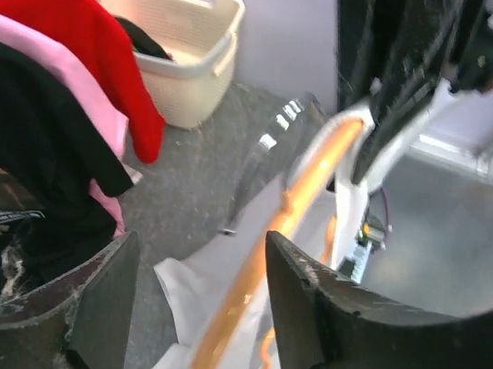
measured depth of the shirt at pixel (42, 1) ... 41.8 cm
required lateral move for the shirt at pixel (42, 1) ... Left
